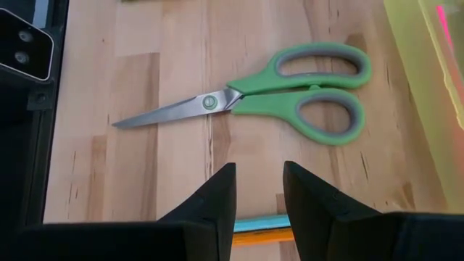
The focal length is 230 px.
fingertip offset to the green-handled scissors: left by 0.4 cm, then up by 1.8 cm, then forward by 7.3 cm
